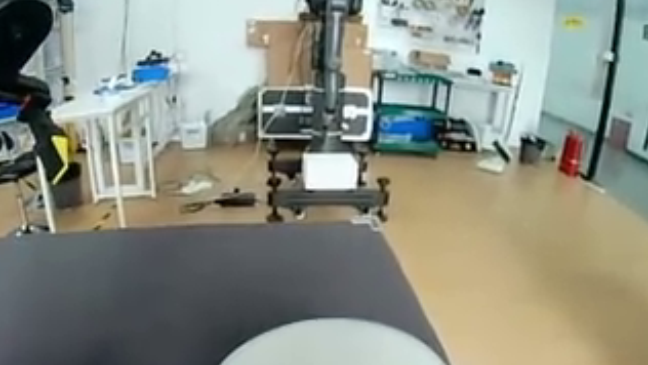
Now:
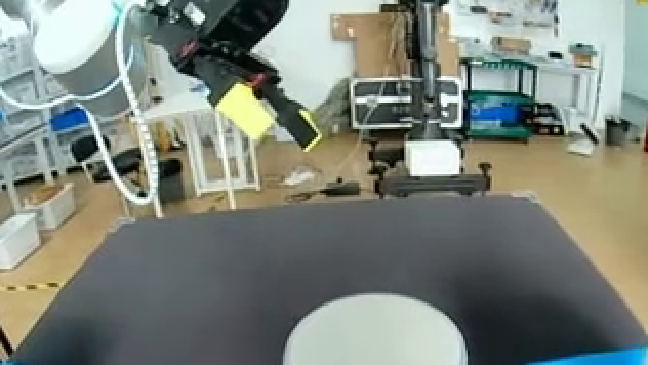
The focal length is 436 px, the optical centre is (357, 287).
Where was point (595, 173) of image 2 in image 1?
[504, 190]
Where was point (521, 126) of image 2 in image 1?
[432, 140]
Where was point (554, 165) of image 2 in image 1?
[462, 181]
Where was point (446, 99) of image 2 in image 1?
[353, 111]
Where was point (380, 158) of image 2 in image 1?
[279, 169]
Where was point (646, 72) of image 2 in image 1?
[568, 92]
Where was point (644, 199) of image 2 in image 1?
[553, 219]
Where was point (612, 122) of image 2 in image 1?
[527, 140]
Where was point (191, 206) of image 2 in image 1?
[87, 212]
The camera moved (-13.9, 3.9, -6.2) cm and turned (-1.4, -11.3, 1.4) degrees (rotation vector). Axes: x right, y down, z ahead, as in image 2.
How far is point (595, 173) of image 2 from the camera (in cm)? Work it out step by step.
Same point in image 1: (504, 190)
Lens distortion: too large to triangulate
Depth by eye ≈ 285.7 cm
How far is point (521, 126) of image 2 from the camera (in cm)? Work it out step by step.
Same point in image 1: (432, 140)
Lens distortion: too large to triangulate
Depth by eye ≈ 361.2 cm
